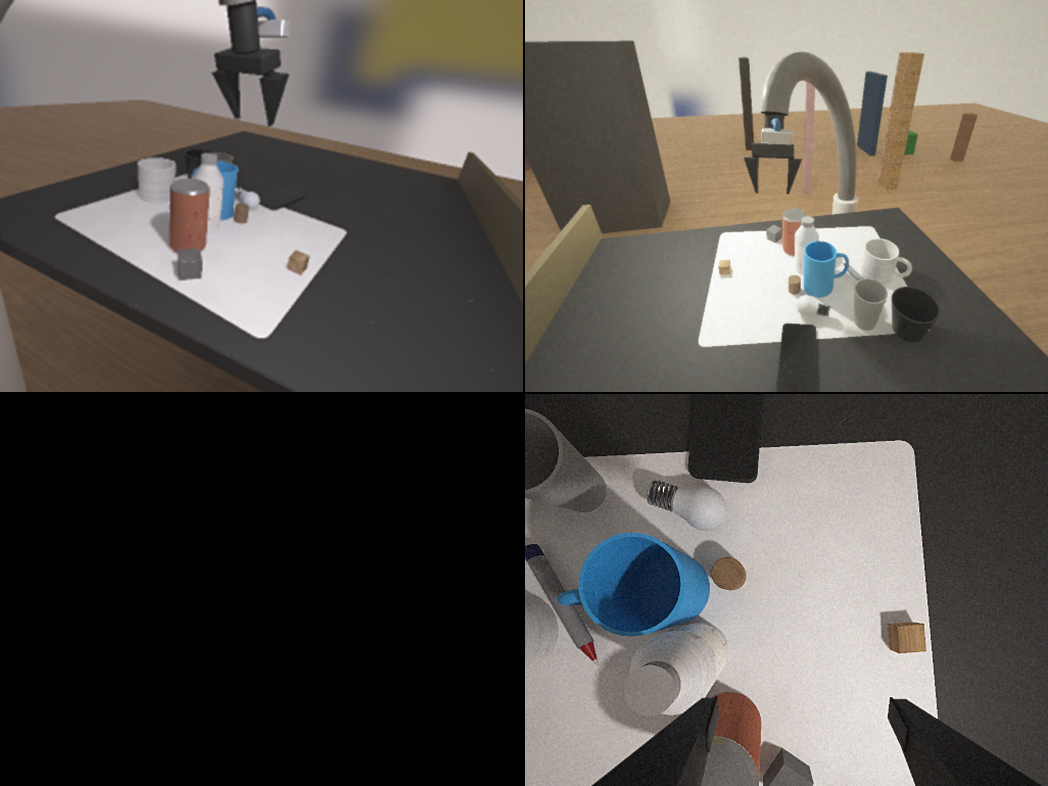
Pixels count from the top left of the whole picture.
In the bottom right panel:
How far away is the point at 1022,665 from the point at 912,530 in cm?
19.2

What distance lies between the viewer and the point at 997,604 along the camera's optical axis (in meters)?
0.376

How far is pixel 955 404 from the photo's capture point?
379mm

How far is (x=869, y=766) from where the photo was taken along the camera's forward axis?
1.190ft

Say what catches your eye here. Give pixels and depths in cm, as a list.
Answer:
- marker (551,593): 33.3 cm
- can (735,743): 23.9 cm
- block (907,637): 34.0 cm
- bottle (676,669): 22.1 cm
- mug (639,586): 35.0 cm
- cylinder (729,574): 32.4 cm

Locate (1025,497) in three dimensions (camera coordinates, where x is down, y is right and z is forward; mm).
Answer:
(-103, 265, 381)

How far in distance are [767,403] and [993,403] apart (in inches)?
9.87

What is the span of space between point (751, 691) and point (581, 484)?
251mm

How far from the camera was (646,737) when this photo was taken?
350mm

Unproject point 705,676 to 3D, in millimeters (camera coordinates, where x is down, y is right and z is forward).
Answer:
(62, -58, 243)

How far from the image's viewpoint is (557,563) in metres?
0.349

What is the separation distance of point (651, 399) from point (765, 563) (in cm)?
20.9

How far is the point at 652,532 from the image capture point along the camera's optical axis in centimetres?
35.6

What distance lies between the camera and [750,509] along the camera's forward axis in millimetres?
362

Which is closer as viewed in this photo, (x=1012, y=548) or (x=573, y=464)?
(x=573, y=464)

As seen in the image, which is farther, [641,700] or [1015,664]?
[1015,664]

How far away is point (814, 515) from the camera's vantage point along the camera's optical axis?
1.201 feet

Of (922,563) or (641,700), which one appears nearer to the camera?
(641,700)
